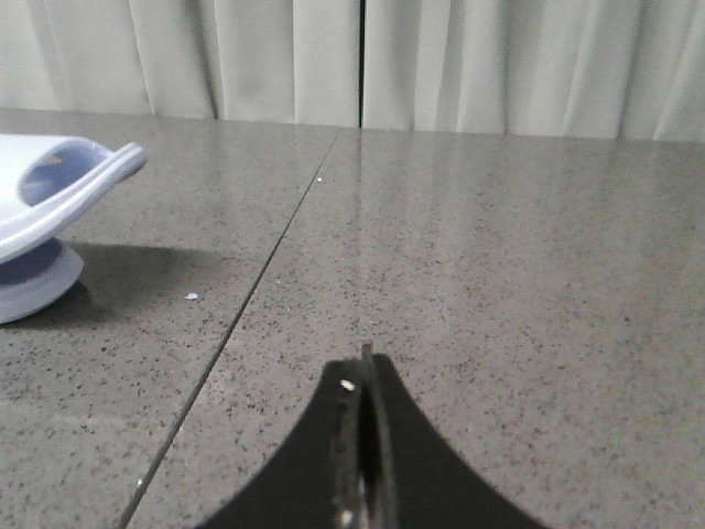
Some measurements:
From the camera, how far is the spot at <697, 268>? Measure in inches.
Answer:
Maybe 15.5 inches.
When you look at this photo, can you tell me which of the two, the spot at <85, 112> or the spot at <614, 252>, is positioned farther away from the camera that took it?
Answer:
It's the spot at <85, 112>.
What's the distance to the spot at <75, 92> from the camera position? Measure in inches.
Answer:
Maybe 29.8 inches.
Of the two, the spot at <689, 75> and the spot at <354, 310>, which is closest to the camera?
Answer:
The spot at <354, 310> is closest.
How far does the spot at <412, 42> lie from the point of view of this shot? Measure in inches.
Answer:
I'd say 26.5 inches.
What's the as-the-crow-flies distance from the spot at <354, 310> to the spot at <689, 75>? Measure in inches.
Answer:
About 21.9 inches, straight-line.
